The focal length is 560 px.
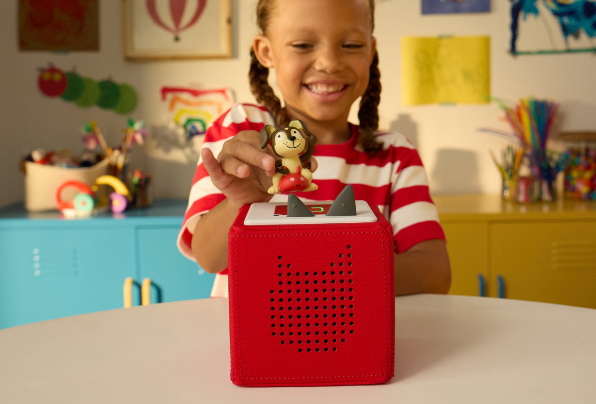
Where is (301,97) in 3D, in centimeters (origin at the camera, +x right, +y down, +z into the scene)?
(1, -18, 98)

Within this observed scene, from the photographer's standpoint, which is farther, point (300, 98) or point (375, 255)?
point (300, 98)

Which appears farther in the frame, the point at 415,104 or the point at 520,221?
the point at 415,104

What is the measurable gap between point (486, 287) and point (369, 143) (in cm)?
79

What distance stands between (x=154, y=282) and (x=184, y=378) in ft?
3.80

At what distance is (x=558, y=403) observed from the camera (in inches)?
16.5

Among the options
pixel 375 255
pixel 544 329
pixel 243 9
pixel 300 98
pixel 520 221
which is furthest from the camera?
pixel 243 9

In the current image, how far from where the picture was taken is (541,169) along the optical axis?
5.86 feet

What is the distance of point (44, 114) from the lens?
1.99 m

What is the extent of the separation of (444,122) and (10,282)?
4.91 ft

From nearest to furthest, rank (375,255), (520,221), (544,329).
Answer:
(375,255) → (544,329) → (520,221)

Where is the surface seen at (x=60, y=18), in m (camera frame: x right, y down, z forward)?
(-0.84, -0.65, 1.96)

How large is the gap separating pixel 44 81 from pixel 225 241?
151 centimetres

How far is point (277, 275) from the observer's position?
46 centimetres

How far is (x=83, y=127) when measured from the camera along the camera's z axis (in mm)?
1986

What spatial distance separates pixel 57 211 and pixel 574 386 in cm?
162

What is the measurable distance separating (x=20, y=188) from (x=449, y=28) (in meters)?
1.63

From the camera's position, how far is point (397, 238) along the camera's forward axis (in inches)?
37.5

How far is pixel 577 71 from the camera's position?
197 centimetres

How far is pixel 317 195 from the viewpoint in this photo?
39.0 inches

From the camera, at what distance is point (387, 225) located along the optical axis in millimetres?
454

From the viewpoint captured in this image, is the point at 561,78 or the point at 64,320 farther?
the point at 561,78

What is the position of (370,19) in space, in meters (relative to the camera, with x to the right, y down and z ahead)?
(0.13, -0.33, 0.99)
